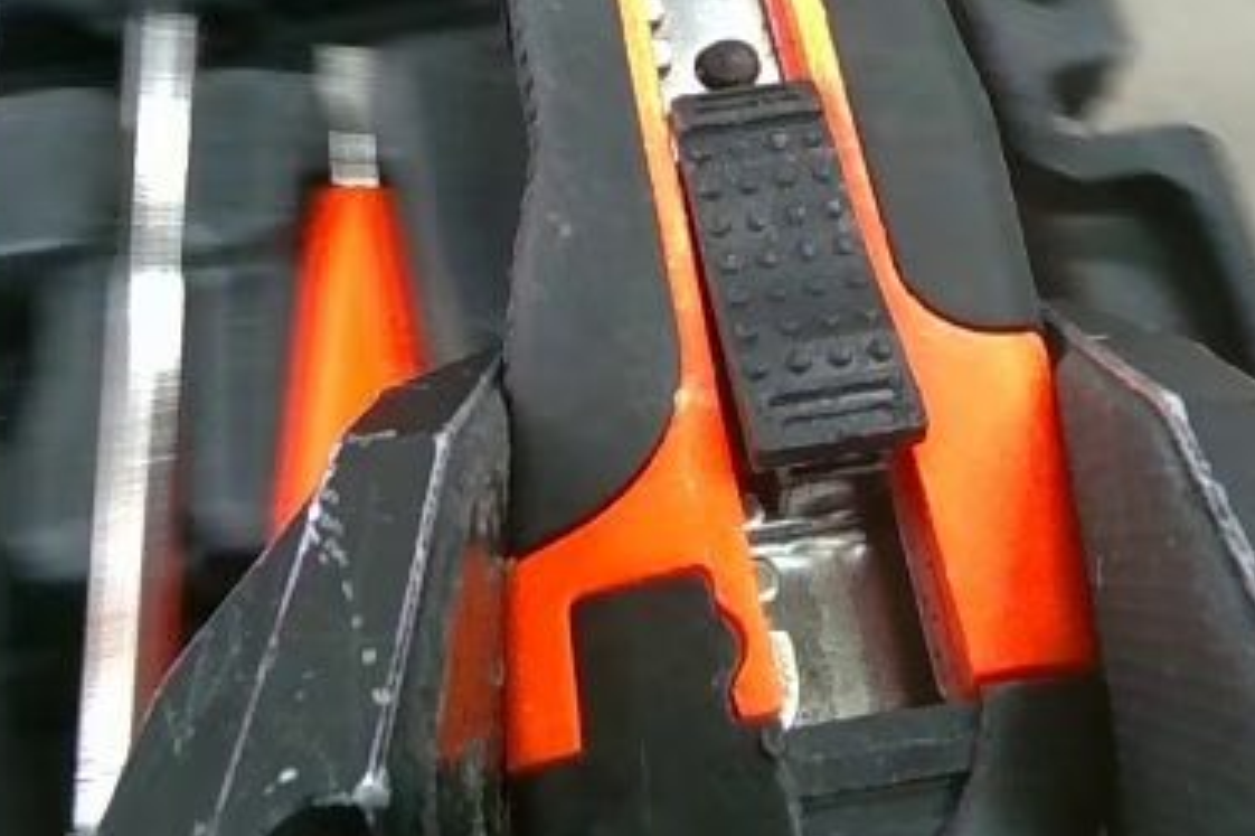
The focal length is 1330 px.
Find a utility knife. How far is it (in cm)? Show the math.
Position in the image: (756, 276)
Opposite edges: (515, 309), (1038, 300)
Apparent size = sqrt((1038 - 515)**2 + (309 - 300)**2) = 523 px
Actual size ~ 3.5 cm
Depth = focal length * actual size / apparent size = 1330 * 3.5 / 523 = 8.9 cm
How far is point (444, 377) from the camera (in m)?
0.09
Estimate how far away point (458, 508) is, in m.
0.07
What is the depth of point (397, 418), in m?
0.08
